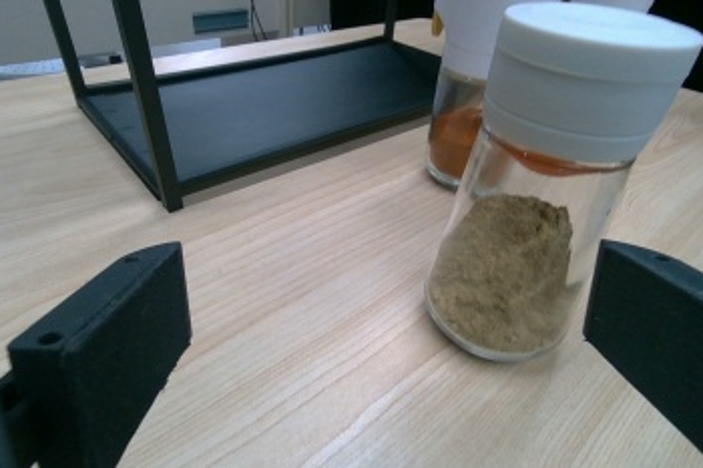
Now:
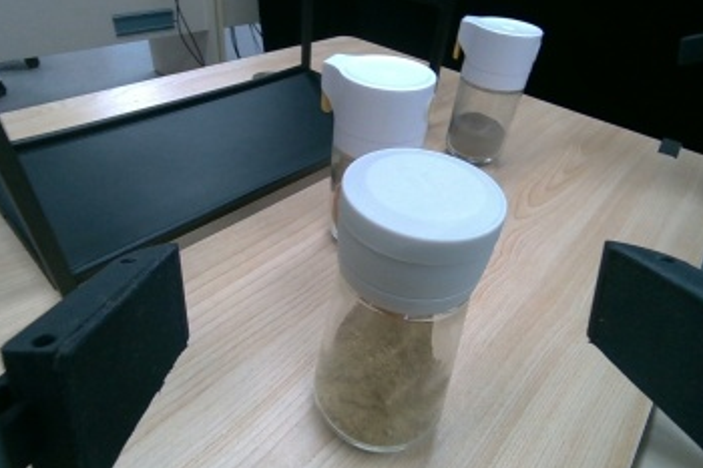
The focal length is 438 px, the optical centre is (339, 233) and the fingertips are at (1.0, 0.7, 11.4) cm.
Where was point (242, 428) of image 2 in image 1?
[346, 330]
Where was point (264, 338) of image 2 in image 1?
[364, 254]
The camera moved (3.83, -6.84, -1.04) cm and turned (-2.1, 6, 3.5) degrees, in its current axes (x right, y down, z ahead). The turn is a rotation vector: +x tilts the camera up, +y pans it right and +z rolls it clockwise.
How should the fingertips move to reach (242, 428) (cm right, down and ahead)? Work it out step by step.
In image 1: (346, 330)
Lens distortion: small
Without the rotation = (346, 330) rotated by (2.1, -6, -3.5) degrees = (306, 314)
Shift in y = 314 - 428 = -114 px
Pixels from centre = 314 - 233 = 81 px
Depth = (focal length * move down - pixels from centre * move ahead) / shift = (438 * (-6.84) - 81 * (-1.04)) / (-114) = (-2995.92 - (-84.24)) / (-114) = -2911.68 / (-114) = 25.5 cm
Right of the camera = (x - centre x) * depth / focal length = (242 - 339) * 25.5 / 438 = -5.6 cm
Down from the camera = (y - centre y) * depth / focal length = (428 - 233) * 25.5 / 438 = 11.4 cm
Offset = (right, down, depth) - fingertips = (-5.6, 11.4, 25.5) - (1.0, 0.7, 11.4) = (-6.6, 10.7, 14.1) cm
Would closing now pinch that exact spot? no
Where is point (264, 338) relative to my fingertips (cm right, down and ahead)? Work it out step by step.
In image 1: (364, 254)
Lens distortion: small
Without the rotation = (364, 254) rotated by (2.1, -6, -3.5) degrees = (319, 238)
Shift in y = 238 - 338 = -100 px
Pixels from centre = 238 - 233 = 5 px
Depth = (focal length * move down - pixels from centre * move ahead) / shift = (438 * (-6.84) - 5 * (-1.04)) / (-100) = (-2995.92 - (-5.2)) / (-100) = -2990.72 / (-100) = 29.9 cm
Right of the camera = (x - centre x) * depth / focal length = (264 - 339) * 29.9 / 438 = -5.1 cm
Down from the camera = (y - centre y) * depth / focal length = (338 - 233) * 29.9 / 438 = 7.2 cm
Offset = (right, down, depth) - fingertips = (-5.1, 7.2, 29.9) - (1.0, 0.7, 11.4) = (-6.1, 6.5, 18.5) cm
Would closing now pinch that exact spot? no
